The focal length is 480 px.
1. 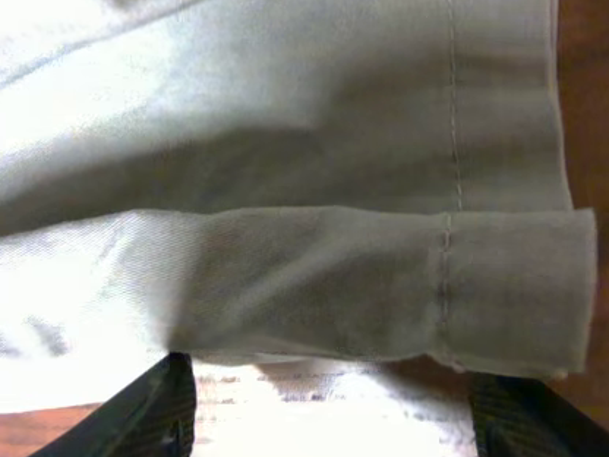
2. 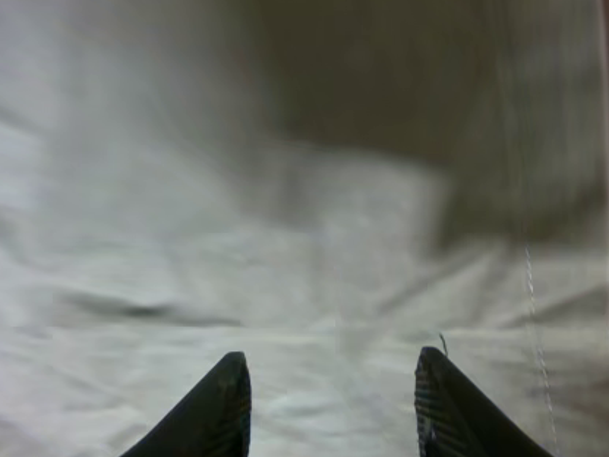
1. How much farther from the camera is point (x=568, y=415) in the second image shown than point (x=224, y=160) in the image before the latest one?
0.8 inches
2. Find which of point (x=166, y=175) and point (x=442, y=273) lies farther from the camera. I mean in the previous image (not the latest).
point (x=166, y=175)
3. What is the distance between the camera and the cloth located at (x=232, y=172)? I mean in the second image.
4.4 inches
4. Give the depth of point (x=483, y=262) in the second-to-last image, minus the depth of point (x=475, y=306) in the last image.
-1.1 inches
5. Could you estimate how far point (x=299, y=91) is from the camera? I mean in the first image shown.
3.8 inches
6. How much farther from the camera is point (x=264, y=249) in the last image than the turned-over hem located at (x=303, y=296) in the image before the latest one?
1.0 inches
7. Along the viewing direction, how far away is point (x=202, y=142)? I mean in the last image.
4.3 inches
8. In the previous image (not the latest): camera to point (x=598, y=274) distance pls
3.4 inches
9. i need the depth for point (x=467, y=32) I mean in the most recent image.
3.2 inches
